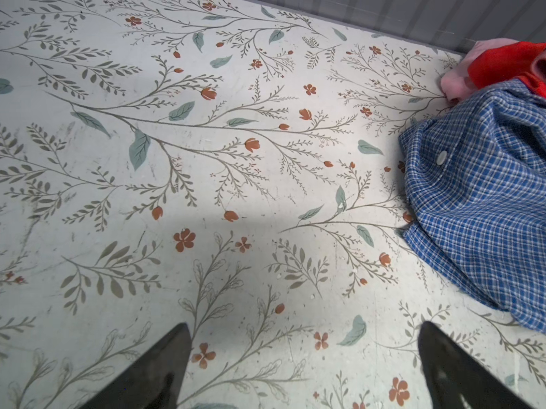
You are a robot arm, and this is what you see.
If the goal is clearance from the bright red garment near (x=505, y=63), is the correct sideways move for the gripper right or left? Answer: left
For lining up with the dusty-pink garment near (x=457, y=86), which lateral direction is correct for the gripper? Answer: right
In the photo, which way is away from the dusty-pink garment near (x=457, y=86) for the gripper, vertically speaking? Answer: down
